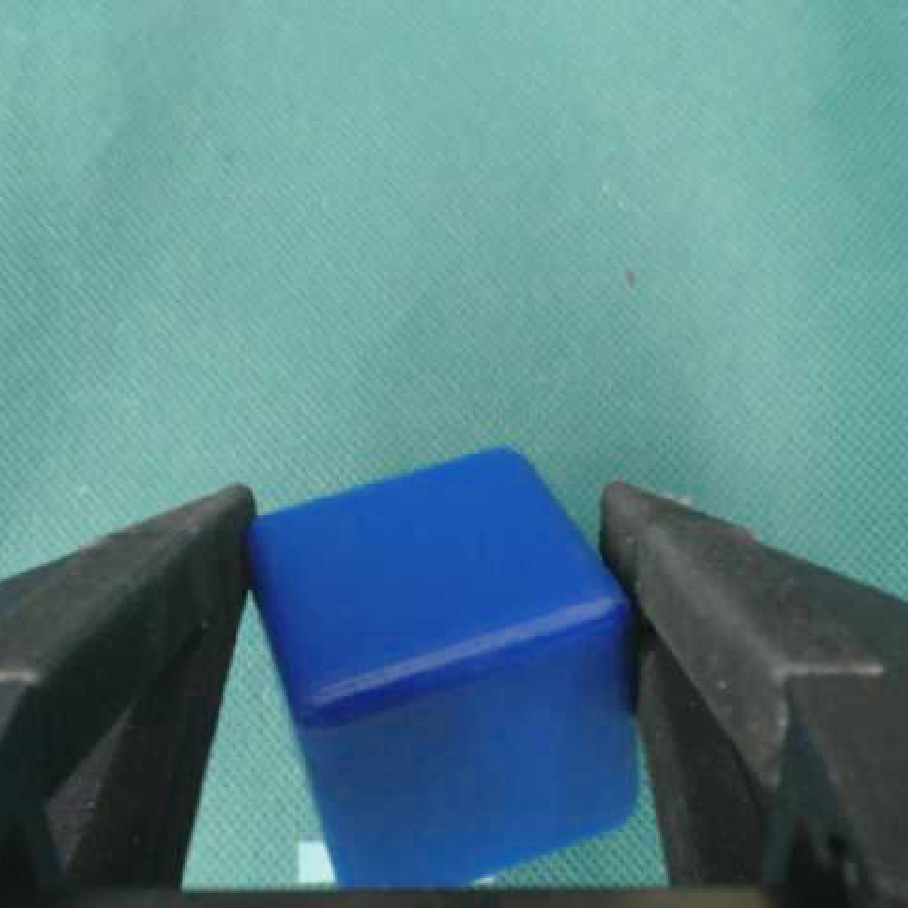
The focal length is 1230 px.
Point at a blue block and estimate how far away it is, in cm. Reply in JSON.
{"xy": [451, 628], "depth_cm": 11.4}
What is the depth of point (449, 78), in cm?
22.3
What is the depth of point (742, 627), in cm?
10.3
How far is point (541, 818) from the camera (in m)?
0.129
